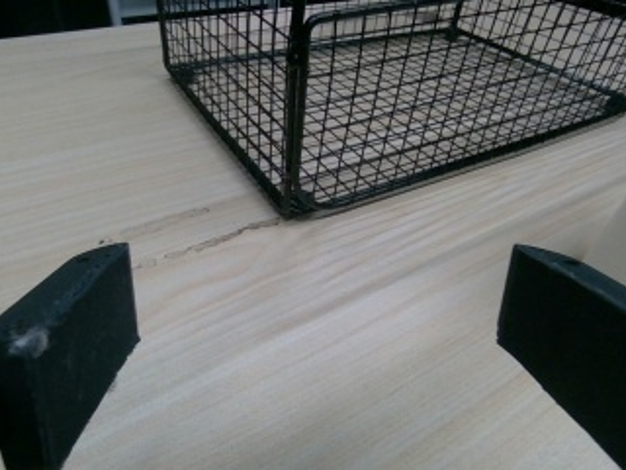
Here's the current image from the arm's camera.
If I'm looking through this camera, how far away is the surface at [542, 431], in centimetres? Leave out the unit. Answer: 15.0
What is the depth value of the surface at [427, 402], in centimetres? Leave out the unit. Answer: 15.4
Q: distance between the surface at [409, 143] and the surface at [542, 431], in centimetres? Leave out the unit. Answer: 18.5
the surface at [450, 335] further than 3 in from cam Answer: Yes.
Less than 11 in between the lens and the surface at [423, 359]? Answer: Yes.
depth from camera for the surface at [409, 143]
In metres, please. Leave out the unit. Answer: 0.284
